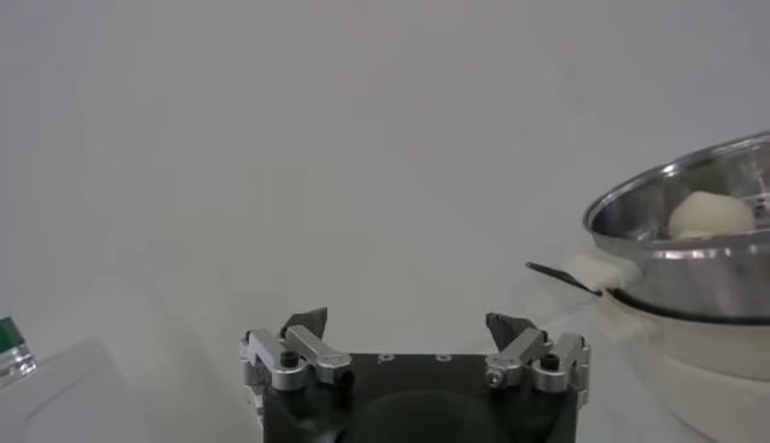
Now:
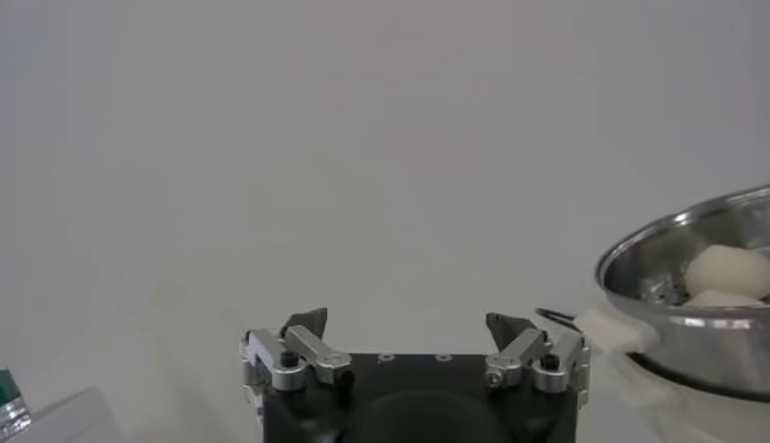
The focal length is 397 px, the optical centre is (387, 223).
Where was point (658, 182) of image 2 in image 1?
[649, 139]
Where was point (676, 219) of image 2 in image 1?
[664, 170]
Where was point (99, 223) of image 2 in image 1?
[92, 176]
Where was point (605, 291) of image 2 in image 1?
[592, 234]
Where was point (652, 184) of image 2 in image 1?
[643, 141]
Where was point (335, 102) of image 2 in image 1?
[330, 54]
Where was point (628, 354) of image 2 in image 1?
[610, 291]
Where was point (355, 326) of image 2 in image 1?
[350, 279]
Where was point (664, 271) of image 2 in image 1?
[651, 222]
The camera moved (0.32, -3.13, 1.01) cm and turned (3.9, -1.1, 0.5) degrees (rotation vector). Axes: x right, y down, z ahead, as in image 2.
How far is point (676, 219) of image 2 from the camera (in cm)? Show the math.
Same point in image 1: (664, 170)
Lens distortion: small
With the camera's turn undone = (664, 170) rotated by (-3.9, 1.1, -0.5) degrees = (673, 194)
Parallax in y = 194 - 219 = -25 px
Pixels from centre = 194 - 223 = -29 px
Depth = (focal length · move down - pixels from centre · move ahead) / parallax = (397 · (-3.13) - (-29) · 1.01) / (-25) = (-1242.61 - (-29.29)) / (-25) = -1213.32 / (-25) = 48.5 cm
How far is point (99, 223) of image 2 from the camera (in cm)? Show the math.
Same point in image 1: (92, 176)
Lens distortion: small
With the camera's turn undone = (92, 176) rotated by (-3.9, 1.1, -0.5) degrees = (105, 206)
Parallax in y = 206 - 223 = -17 px
Pixels from centre = 206 - 223 = -17 px
Depth = (focal length · move down - pixels from centre · move ahead) / parallax = (397 · (-3.13) - (-17) · 1.01) / (-17) = (-1242.61 - (-17.17)) / (-17) = -1225.44 / (-17) = 72.1 cm
